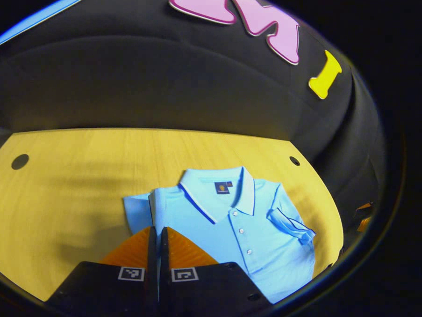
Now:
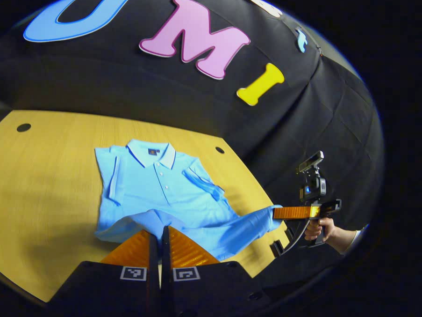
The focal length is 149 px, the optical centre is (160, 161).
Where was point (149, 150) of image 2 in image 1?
[217, 185]
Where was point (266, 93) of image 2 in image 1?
[333, 84]
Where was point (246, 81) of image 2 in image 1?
[314, 69]
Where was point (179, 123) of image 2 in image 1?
[246, 129]
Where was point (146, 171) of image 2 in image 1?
[218, 229]
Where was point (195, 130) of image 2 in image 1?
[262, 136]
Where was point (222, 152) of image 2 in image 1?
[298, 164]
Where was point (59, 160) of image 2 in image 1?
[68, 225]
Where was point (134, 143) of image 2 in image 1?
[191, 178]
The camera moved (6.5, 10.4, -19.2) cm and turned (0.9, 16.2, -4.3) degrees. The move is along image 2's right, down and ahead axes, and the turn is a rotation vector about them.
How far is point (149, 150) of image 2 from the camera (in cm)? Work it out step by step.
Same point in image 1: (217, 185)
Lens distortion: too large to triangulate
Depth by eye ≈ 48.8 cm
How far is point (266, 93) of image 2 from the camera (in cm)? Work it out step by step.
Same point in image 1: (333, 84)
Lens distortion: too large to triangulate
Depth by eye ≈ 51.1 cm
